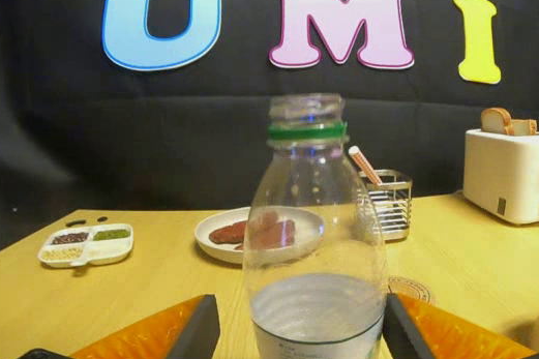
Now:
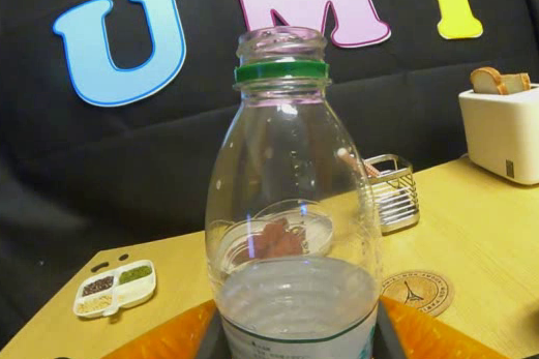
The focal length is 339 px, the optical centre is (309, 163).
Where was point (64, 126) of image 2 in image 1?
[81, 79]
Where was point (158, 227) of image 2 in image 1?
[147, 199]
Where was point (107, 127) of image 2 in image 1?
[122, 89]
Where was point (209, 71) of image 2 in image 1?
[237, 57]
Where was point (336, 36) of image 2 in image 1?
[362, 54]
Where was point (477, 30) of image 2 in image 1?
[495, 77]
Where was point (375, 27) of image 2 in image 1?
[400, 53]
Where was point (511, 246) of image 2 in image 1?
[493, 270]
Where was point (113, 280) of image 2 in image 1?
[87, 236]
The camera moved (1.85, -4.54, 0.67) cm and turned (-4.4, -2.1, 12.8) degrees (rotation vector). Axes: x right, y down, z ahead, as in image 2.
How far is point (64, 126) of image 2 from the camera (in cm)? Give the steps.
In image 1: (81, 79)
Lens distortion: too large to triangulate
Depth ≈ 57.9 cm
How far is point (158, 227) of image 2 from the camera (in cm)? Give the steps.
In image 1: (147, 199)
Lens distortion: too large to triangulate
Depth ≈ 66.8 cm
